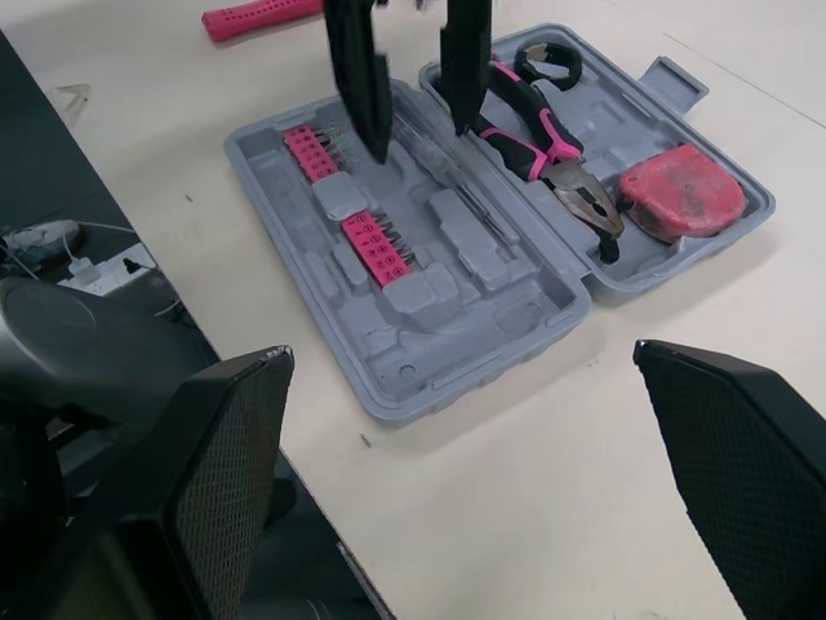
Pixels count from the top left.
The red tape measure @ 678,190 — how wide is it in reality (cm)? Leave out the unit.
6.1
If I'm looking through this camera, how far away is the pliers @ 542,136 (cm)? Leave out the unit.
30.4
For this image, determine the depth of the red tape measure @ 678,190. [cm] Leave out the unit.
27.6
